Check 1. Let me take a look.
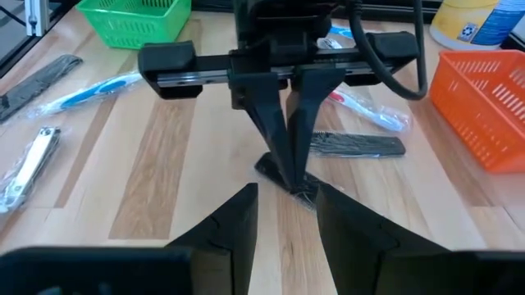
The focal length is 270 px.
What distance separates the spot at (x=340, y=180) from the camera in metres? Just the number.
0.256
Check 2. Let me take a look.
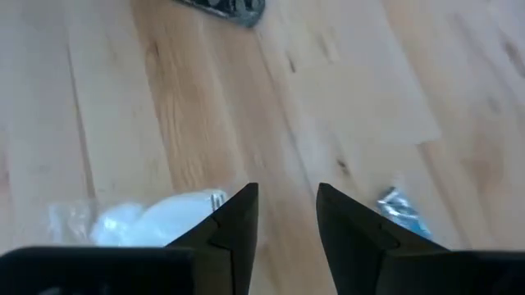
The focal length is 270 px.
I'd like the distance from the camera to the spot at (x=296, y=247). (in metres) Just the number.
0.154
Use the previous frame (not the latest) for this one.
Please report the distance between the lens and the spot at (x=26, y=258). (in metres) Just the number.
0.034
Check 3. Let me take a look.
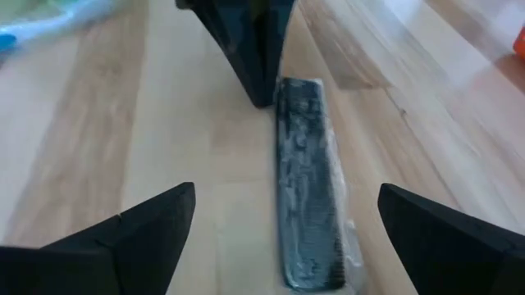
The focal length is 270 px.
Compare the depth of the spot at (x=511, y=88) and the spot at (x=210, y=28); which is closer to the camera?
spot at (x=210, y=28)
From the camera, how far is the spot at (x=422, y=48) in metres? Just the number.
0.214
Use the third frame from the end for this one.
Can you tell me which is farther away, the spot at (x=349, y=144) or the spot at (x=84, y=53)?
spot at (x=84, y=53)
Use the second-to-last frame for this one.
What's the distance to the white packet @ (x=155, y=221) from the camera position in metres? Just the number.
0.135
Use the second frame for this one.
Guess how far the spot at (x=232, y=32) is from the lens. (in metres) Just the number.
0.184
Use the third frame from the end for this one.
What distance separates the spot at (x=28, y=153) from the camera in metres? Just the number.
0.241
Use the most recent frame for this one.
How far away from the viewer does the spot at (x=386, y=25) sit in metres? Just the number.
0.233
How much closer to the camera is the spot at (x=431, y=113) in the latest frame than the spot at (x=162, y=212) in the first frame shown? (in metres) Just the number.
0.051
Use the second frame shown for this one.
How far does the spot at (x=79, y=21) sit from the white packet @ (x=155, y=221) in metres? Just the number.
0.147
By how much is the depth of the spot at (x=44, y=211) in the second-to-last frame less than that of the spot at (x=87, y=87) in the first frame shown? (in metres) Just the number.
0.166
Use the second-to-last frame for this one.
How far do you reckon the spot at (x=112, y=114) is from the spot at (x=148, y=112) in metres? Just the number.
0.021
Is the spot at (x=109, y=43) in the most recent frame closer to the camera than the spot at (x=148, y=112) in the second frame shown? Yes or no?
no
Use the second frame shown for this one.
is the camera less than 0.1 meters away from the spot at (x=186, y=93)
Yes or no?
no
